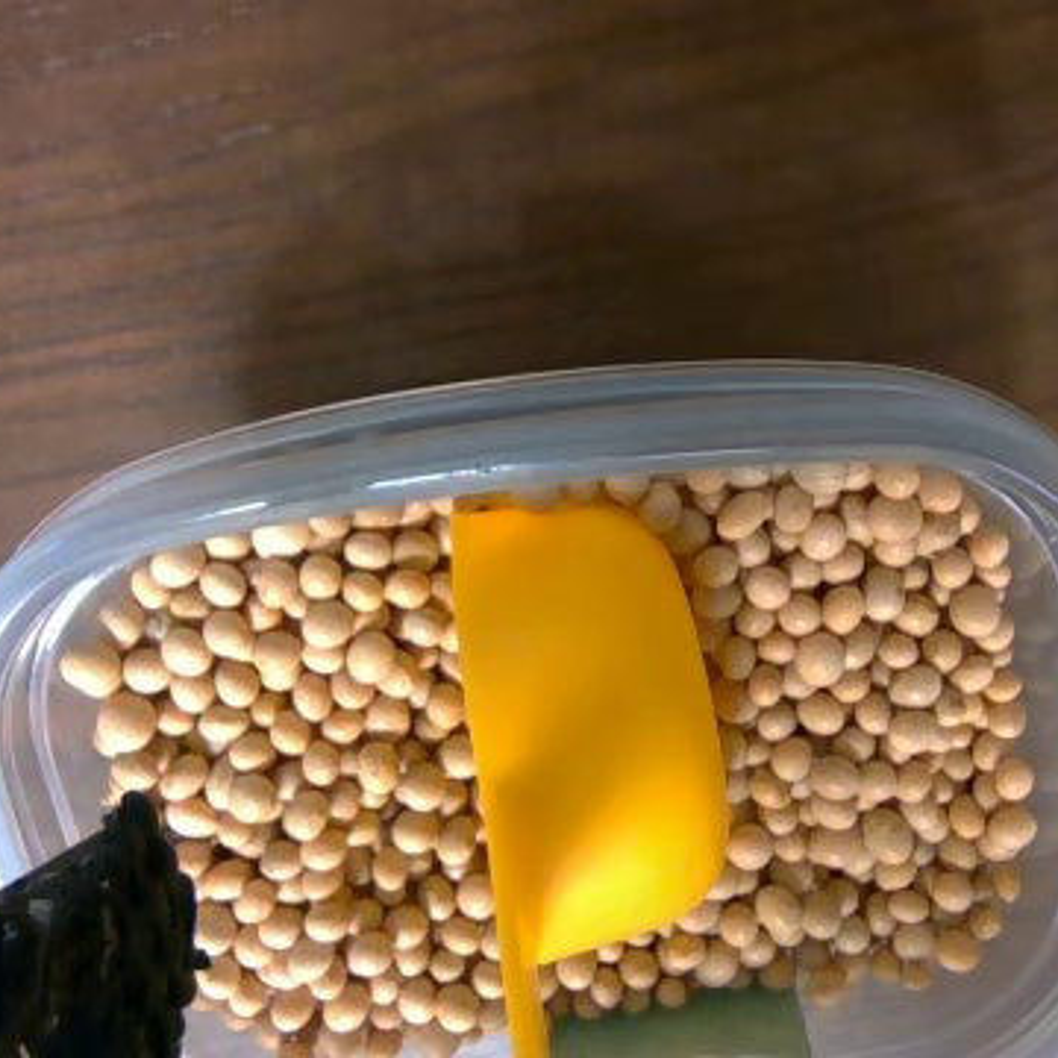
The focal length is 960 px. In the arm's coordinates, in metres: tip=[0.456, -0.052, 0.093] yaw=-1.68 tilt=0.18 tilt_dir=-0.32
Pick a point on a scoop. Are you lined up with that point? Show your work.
Scoop: pixel (583, 659)
Going straight down, the gripper lands at: (619, 710)
Error right in the image ≈ -0.005 m
Error up in the image ≈ 0.008 m
Image right, in the arm's axes = (cos(yaw), sin(yaw)) = (cos(-1.68), sin(-1.68)) = (-0.109, -0.994)
Image up, in the arm's axes = (-sin(yaw), cos(yaw)) = (0.994, -0.109)
Move = error right × image right + error up × image up = -0.005 × (-0.109, -0.994) + 0.008 × (0.994, -0.109) = (0.008, 0.004) m
Target = tip + move = (0.456, -0.052) + (0.008, 0.004) = (0.464, -0.048) m
Length of the move = √(0.008² + 0.004²) = 0.009 m
Lined up (within 0.02 m)? 0.009 < 0.02, so yes
